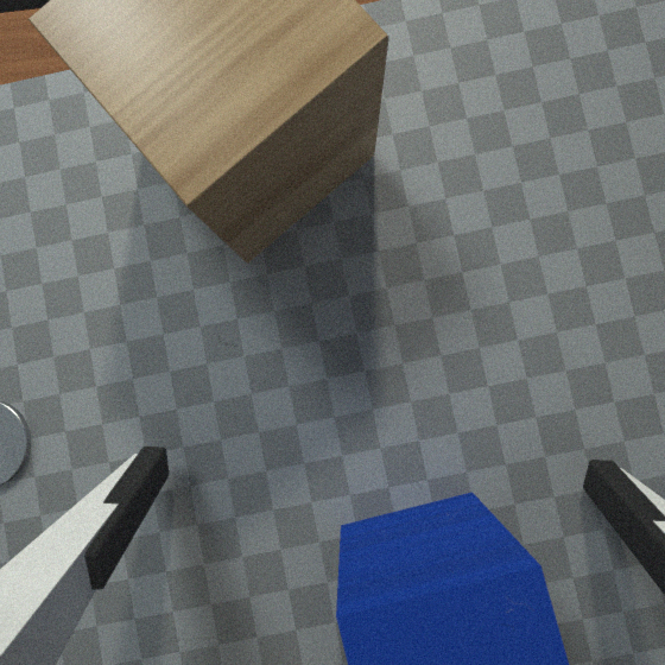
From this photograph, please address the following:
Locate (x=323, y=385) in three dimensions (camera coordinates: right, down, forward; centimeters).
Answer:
(-0.2, 1.4, 12.0)

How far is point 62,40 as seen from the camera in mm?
80

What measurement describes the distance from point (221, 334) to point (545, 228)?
0.303 ft

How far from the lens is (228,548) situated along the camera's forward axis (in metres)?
0.119

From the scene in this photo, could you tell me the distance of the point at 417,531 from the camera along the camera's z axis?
10.2cm

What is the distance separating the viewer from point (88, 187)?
0.126m

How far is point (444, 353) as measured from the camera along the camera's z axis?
0.393 ft

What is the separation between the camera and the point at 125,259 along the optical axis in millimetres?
125

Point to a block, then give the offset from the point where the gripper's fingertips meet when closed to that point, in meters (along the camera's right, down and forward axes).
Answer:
[443, 590], offset (0.008, 0.009, -0.038)

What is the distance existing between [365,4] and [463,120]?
0.144 feet

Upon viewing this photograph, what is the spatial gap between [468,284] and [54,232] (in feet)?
0.381

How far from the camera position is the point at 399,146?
0.124 m

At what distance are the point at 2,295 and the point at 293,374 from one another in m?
0.085

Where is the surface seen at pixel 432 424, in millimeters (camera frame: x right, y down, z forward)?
(27, 24, 119)

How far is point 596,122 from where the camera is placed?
122 mm
